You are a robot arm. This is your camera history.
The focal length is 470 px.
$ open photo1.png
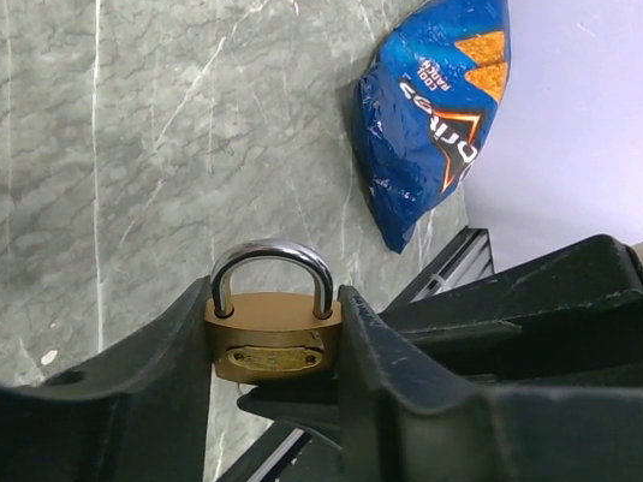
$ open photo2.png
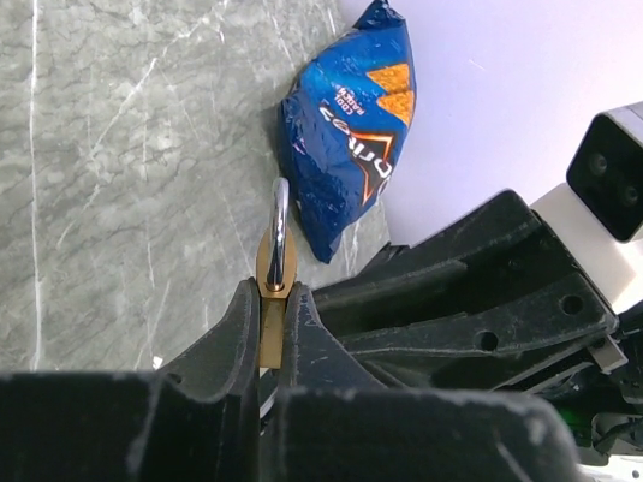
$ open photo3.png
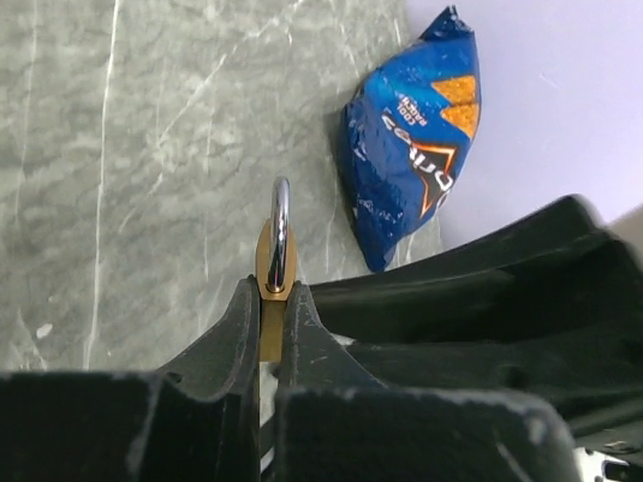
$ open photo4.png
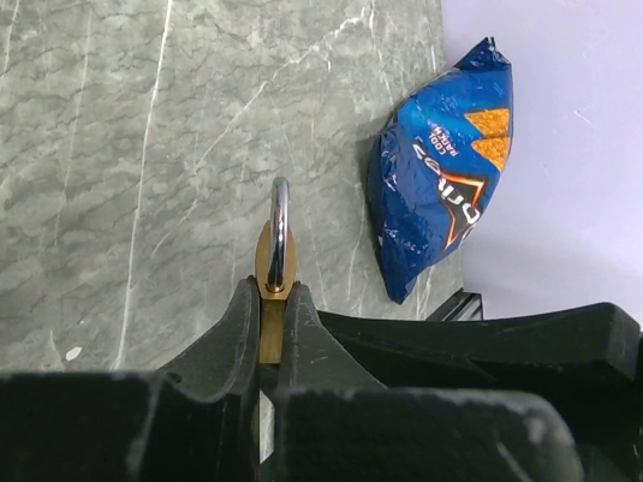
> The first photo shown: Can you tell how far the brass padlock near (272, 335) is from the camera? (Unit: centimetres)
12.4 centimeters
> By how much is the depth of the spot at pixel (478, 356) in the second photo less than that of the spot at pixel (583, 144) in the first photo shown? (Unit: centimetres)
38.1 centimeters
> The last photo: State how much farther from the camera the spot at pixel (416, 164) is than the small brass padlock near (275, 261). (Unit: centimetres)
29.7 centimeters
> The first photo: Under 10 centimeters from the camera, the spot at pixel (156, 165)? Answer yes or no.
no
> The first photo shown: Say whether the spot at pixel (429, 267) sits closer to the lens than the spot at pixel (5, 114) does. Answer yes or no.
no
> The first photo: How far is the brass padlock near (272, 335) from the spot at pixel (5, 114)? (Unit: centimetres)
17.2 centimeters
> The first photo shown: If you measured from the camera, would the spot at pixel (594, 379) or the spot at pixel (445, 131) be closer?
the spot at pixel (594, 379)
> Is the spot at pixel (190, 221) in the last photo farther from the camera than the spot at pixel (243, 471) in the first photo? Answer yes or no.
no
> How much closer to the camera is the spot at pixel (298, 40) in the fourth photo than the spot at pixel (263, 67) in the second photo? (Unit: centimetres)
7.5 centimeters
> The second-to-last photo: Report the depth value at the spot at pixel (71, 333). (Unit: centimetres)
23.4 centimeters
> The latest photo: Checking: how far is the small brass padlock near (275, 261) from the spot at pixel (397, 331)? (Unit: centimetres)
4.9 centimeters
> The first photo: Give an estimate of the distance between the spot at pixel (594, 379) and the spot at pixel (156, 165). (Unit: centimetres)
23.0 centimeters
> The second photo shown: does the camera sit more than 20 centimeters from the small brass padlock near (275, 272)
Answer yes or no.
no
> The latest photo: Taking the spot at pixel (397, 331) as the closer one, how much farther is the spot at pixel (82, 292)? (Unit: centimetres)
7.0 centimeters
